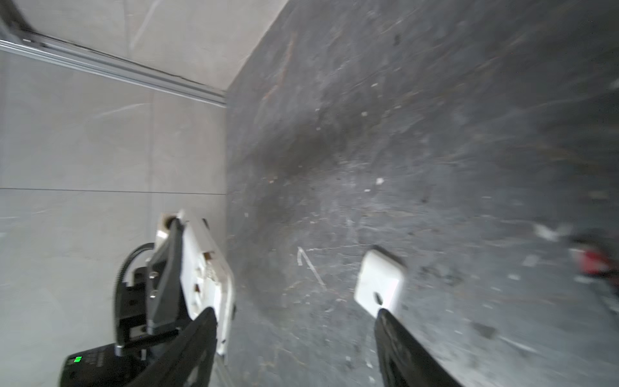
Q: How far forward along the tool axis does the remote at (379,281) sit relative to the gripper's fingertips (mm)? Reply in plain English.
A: I'd say 80 mm.
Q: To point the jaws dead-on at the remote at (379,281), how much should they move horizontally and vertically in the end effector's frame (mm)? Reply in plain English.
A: It's 77 mm right and 66 mm down.
